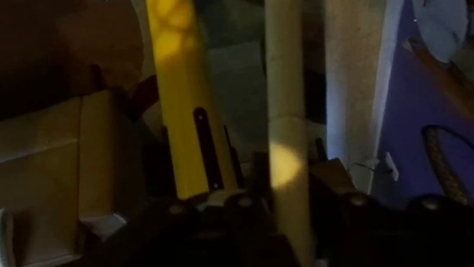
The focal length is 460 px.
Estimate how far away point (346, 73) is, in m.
1.956
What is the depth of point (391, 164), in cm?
228.6
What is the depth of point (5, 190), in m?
1.455
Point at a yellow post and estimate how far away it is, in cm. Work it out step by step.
Location: (178, 47)
Edge pixels: (153, 52), (202, 43)
Size in pixels = sqrt((202 - 153)**2 + (52 - 43)**2) = 50 px
Physical size ~ 5.8 cm
Distance from the camera = focal length * physical size / size in pixels = 460 * 5.8 / 50 = 53.4 cm
